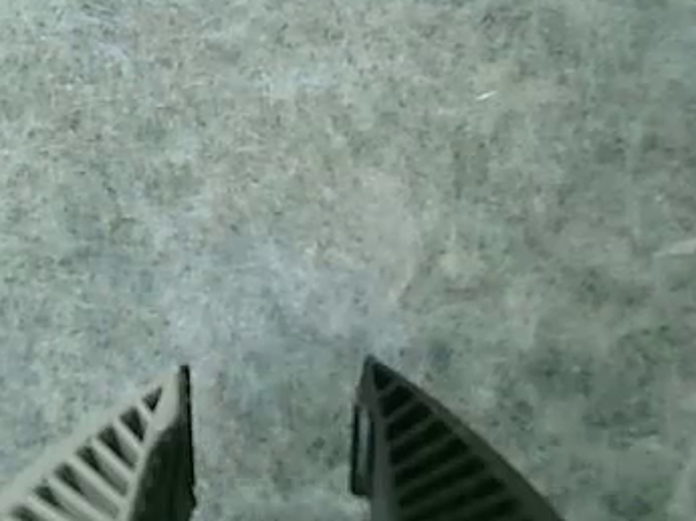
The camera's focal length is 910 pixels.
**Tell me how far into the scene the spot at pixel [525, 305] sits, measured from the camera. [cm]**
15.2

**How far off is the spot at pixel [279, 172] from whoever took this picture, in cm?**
15.9

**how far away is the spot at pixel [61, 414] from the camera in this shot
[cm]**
14.6

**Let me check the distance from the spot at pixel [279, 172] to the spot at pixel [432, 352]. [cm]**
4.1

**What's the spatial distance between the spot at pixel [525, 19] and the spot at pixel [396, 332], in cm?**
6.3

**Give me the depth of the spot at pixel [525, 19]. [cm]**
16.9

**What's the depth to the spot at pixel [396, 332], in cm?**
15.1

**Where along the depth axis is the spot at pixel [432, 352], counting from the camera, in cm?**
15.0

